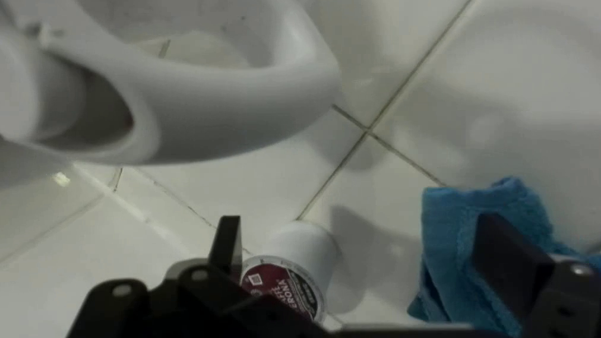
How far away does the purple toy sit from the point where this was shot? I can't spot any purple toy.
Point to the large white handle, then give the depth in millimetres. (228, 101), 102 millimeters
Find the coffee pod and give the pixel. (281, 286)
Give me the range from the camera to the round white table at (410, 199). This image doesn't seem to have a round white table in it.
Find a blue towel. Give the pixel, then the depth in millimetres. (454, 250), 186 millimeters
